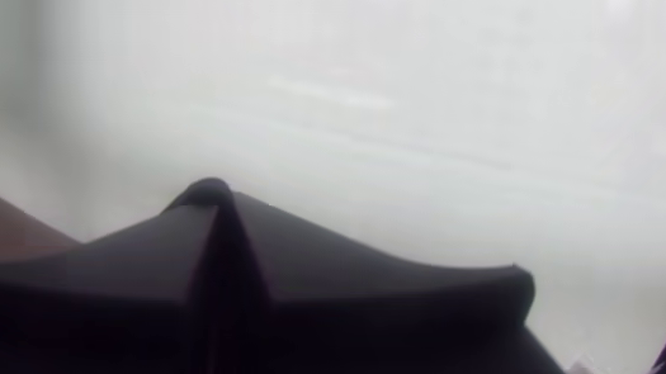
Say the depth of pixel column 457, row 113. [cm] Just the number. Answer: 55.5
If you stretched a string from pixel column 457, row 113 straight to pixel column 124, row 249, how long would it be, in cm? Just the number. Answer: 54.3
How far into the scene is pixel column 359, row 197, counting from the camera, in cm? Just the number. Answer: 63.8
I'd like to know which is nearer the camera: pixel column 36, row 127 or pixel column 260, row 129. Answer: pixel column 260, row 129
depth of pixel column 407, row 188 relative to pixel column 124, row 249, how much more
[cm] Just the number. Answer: 55.8
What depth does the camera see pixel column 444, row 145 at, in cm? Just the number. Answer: 57.6
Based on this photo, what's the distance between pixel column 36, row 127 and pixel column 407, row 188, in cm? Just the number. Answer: 72.3
